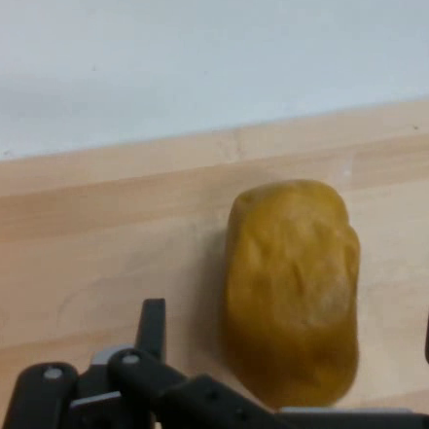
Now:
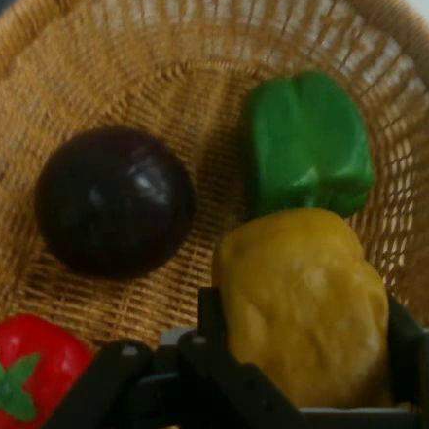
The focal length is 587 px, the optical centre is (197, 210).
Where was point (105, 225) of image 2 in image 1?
out of view
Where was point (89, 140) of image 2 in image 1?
out of view
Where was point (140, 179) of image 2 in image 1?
out of view
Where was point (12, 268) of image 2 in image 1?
out of view
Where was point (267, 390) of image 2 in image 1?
on the gripper
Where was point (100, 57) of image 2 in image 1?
out of view
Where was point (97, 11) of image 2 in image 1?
out of view
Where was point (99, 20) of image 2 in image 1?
out of view
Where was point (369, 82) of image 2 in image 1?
out of view
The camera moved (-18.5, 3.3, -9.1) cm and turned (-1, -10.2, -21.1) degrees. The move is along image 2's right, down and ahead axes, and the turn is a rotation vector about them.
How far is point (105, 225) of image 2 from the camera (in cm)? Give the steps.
Same point in image 1: out of view, so can't triangulate
Depth by eye ~ 27.0 cm
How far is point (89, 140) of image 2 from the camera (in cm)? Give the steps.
Same point in image 1: out of view, so can't triangulate
Depth by eye ~ 27.9 cm
